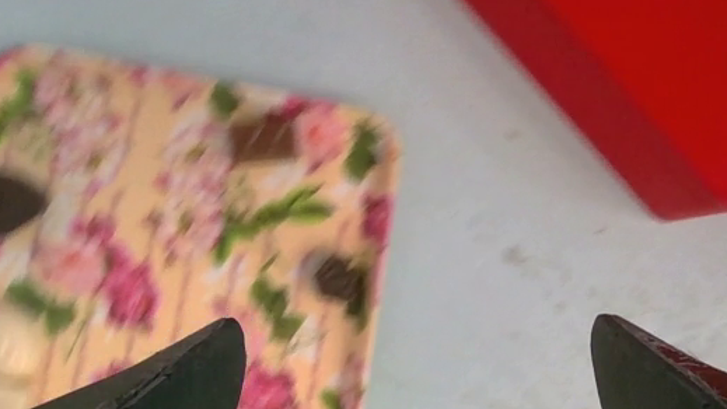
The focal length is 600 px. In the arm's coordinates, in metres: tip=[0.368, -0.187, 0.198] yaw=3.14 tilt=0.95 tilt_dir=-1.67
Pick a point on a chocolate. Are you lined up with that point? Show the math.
Chocolate: pixel (9, 200)
Spot straight below the gripper: (374, 309)
Gap right in the picture ~ -0.184 m
Gap up in the picture ~ 0.056 m
Picture right, in the arm's axes = (cos(yaw), sin(yaw)) = (cos(3.14), sin(3.14)) = (-1.000, 0.002)
Picture up, in the arm's axes = (-sin(yaw), cos(yaw)) = (-0.002, -1.000)
Move = gap right * picture right + gap up * picture up = -0.184 * (-1.000, 0.002) + 0.056 * (-0.002, -1.000) = (0.184, -0.056) m
Target = tip + move = (0.368, -0.187) + (0.184, -0.056) = (0.552, -0.243) m
Length of the move = sqrt(0.184**2 + (-0.056)**2) = 0.192 m
Lined up (within 0.02 m)? 0.192 >= 0.02, so no
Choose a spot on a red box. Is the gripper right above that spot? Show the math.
Red box: pixel (701, 28)
Spot straight below the gripper: (374, 309)
Gap right in the picture ~ 0.159 m
Gap up in the picture ~ 0.140 m
Picture right, in the arm's axes = (cos(yaw), sin(yaw)) = (cos(3.14), sin(3.14)) = (-1.000, 0.002)
Picture up, in the arm's axes = (-sin(yaw), cos(yaw)) = (-0.002, -1.000)
Move = gap right * picture right + gap up * picture up = 0.159 * (-1.000, 0.002) + 0.140 * (-0.002, -1.000) = (-0.159, -0.140) m
Target = tip + move = (0.368, -0.187) + (-0.159, -0.140) = (0.209, -0.327) m
Length of the move = sqrt((-0.159)**2 + (-0.140)**2) = 0.212 m
Lined up (within 0.02 m)? 0.212 >= 0.02, so no
